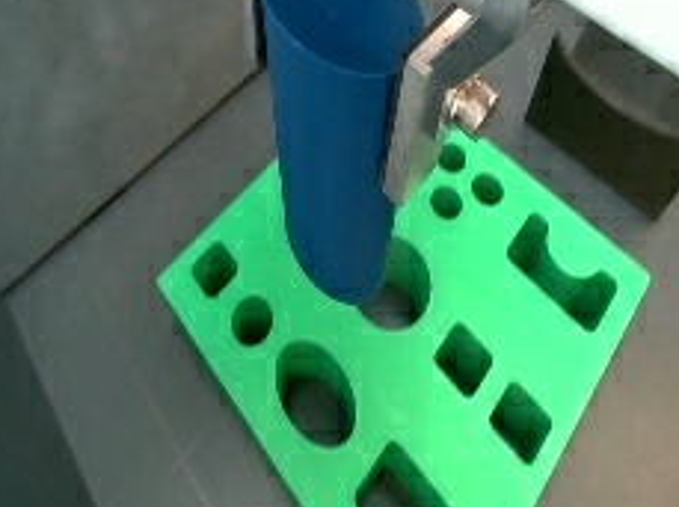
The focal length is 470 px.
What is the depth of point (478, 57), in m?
0.115
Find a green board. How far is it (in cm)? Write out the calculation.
Position in the image: (458, 413)
Edges: (281, 475), (545, 190)
Apparent span = sqrt((545 - 281)^2 + (475 - 190)^2) = 388 px
Actual span ≈ 23.0 cm
Distance = focal length * actual span / apparent span = 470 * 23.0 / 388 = 27.9 cm
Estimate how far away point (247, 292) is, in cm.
30.7
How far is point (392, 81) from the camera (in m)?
0.125
